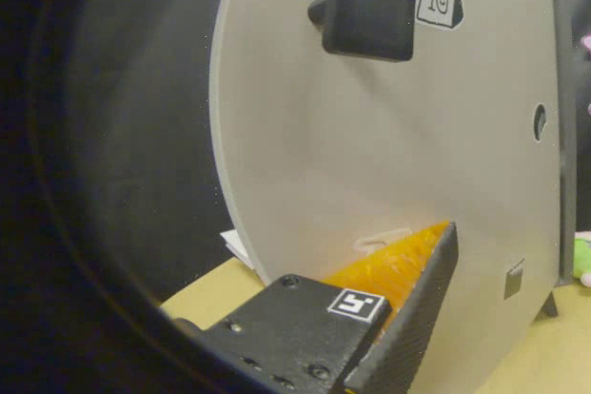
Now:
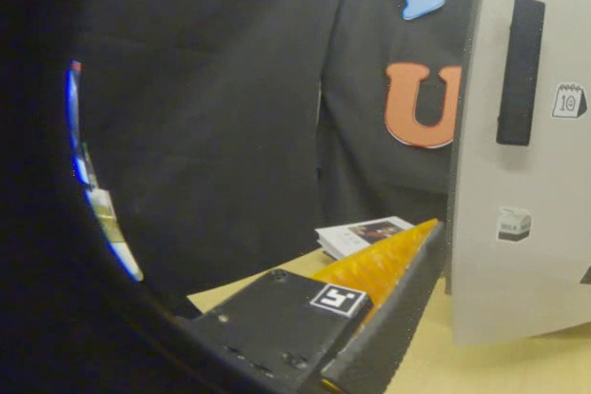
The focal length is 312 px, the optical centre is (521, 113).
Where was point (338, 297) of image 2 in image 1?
on the gripper
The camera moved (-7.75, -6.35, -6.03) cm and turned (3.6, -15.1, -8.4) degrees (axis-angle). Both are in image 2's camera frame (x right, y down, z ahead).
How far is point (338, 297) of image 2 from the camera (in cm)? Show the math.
In image 1: it moves with the camera, so can't triangulate
Depth ≈ 6.7 cm
